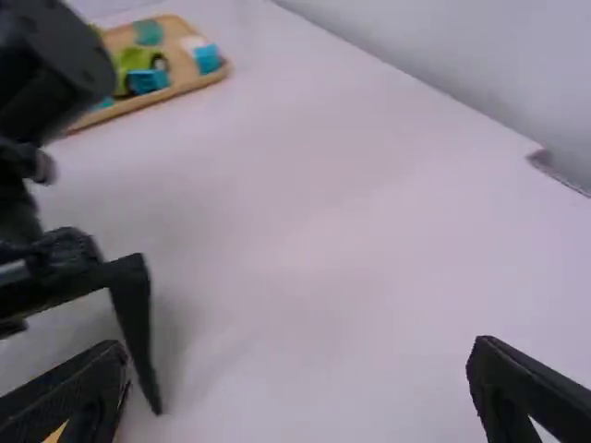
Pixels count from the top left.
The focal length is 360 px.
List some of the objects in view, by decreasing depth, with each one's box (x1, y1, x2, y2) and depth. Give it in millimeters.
1. blue toy block: [133, 19, 163, 46]; 552 mm
2. wooden tray: [66, 15, 231, 134]; 472 mm
3. blue toy block: [194, 43, 222, 75]; 443 mm
4. blue toy block: [127, 69, 170, 95]; 432 mm

